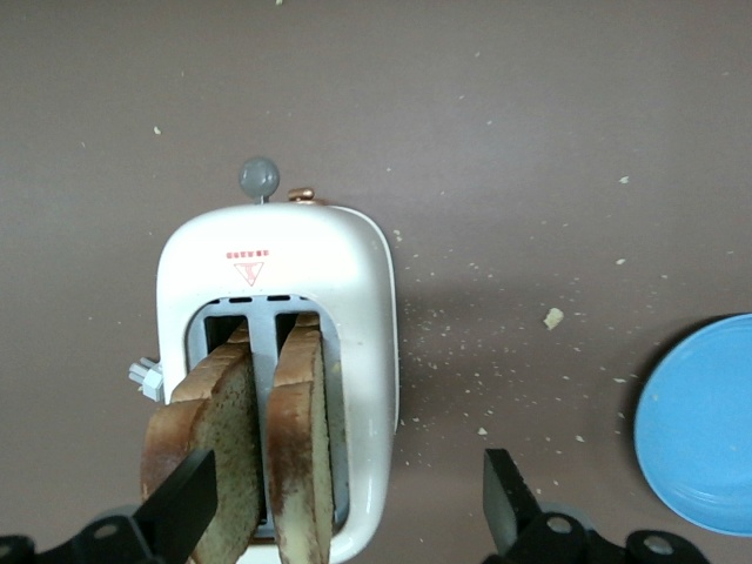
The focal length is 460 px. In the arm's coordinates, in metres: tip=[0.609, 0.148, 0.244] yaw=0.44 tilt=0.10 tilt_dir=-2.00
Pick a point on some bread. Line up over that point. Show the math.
Bread: pixel (209, 414)
Where the gripper would land: (374, 371)
Offset right in the picture: about -0.075 m
Offset up in the picture: about -0.006 m
Picture right, in the arm's axes = (cos(yaw), sin(yaw)) = (cos(0.44), sin(0.44)) = (0.905, 0.426)
Picture up, in the arm's axes = (-sin(yaw), cos(yaw)) = (-0.426, 0.905)
Move = offset right * picture right + offset up * picture up = -0.075 * (0.905, 0.426) + (-0.006) * (-0.426, 0.905) = (-0.065, -0.037) m
Goal = tip + move = (0.609, 0.148) + (-0.065, -0.037) = (0.544, 0.111) m
Distance to move = sqrt((-0.065)^2 + (-0.037)^2) = 0.075 m
Lined up to begin with (within 0.02 m)? 0.075 >= 0.02, so no
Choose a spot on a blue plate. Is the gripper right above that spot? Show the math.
Blue plate: pixel (693, 422)
Where the gripper would land: (374, 371)
Offset right in the picture: about 0.271 m
Offset up in the picture: about -0.099 m
Picture right, in the arm's axes = (cos(yaw), sin(yaw)) = (cos(0.44), sin(0.44)) = (0.905, 0.426)
Picture up, in the arm's axes = (-sin(yaw), cos(yaw)) = (-0.426, 0.905)
Move = offset right * picture right + offset up * picture up = 0.271 * (0.905, 0.426) + (-0.099) * (-0.426, 0.905) = (0.287, 0.026) m
Goal = tip + move = (0.609, 0.148) + (0.287, 0.026) = (0.896, 0.174) m
Distance to move = sqrt(0.287^2 + 0.026^2) = 0.288 m
Lined up (within 0.02 m)? 0.288 >= 0.02, so no
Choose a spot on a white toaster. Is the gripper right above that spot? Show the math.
White toaster: pixel (264, 263)
Where the gripper would land: (374, 371)
Offset right in the picture: about -0.058 m
Offset up in the picture: about 0.063 m
Picture right, in the arm's axes = (cos(yaw), sin(yaw)) = (cos(0.44), sin(0.44)) = (0.905, 0.426)
Picture up, in the arm's axes = (-sin(yaw), cos(yaw)) = (-0.426, 0.905)
Move = offset right * picture right + offset up * picture up = -0.058 * (0.905, 0.426) + 0.063 * (-0.426, 0.905) = (-0.079, 0.032) m
Goal = tip + move = (0.609, 0.148) + (-0.079, 0.032) = (0.530, 0.180) m
Distance to move = sqrt((-0.079)^2 + 0.032^2) = 0.085 m
Lined up (within 0.02 m)? 0.085 >= 0.02, so no
